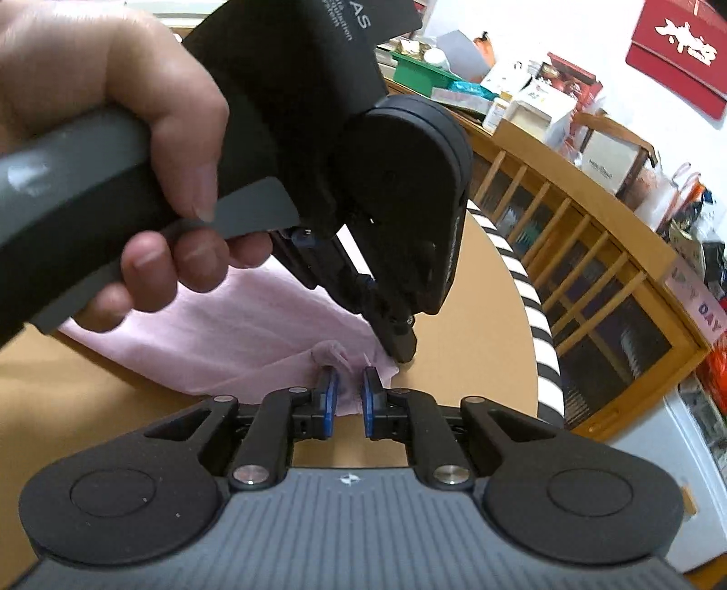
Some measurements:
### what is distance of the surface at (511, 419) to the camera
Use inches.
3.0

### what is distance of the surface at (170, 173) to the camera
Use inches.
2.9

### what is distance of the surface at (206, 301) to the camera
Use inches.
6.8

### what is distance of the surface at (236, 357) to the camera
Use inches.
6.2

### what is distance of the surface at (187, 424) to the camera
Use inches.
2.9

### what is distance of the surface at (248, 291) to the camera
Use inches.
7.4

